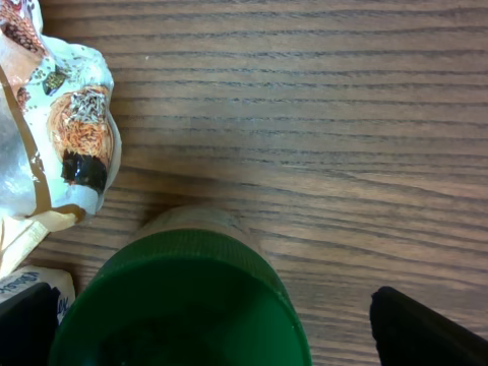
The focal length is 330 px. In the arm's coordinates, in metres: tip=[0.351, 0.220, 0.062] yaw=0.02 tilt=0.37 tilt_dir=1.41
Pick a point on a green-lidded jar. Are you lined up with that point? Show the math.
Green-lidded jar: at (183, 304)
Where the gripper would land: (222, 302)
Offset right in the image ≈ -0.011 m
Offset up in the image ≈ 0.006 m
Image right, in the arm's axes = (cos(yaw), sin(yaw)) = (cos(0.02), sin(0.02)) = (1.000, 0.020)
Image up, in the arm's axes = (-sin(yaw), cos(yaw)) = (-0.020, 1.000)
Move = offset right × image right + offset up × image up = -0.011 × (1.000, 0.020) + 0.006 × (-0.020, 1.000) = (-0.011, 0.006) m
Target = tip + move = (0.351, 0.220) + (-0.011, 0.006) = (0.340, 0.226) m
Length of the move = √((-0.011)² + 0.006²) = 0.013 m
Lined up (within 0.02 m)? 0.013 < 0.02, so yes
